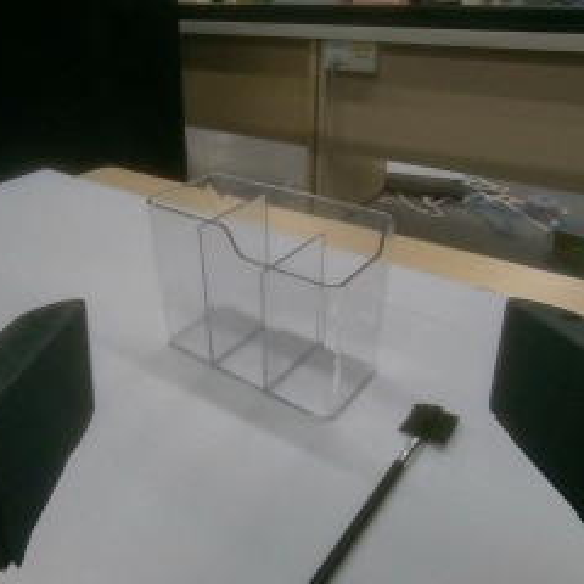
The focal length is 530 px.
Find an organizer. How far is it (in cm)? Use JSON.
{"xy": [307, 322], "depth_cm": 25.9}
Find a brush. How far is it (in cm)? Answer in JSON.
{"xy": [429, 424], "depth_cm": 28.4}
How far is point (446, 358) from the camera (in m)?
0.330
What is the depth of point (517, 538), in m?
0.229
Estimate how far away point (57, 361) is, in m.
0.084
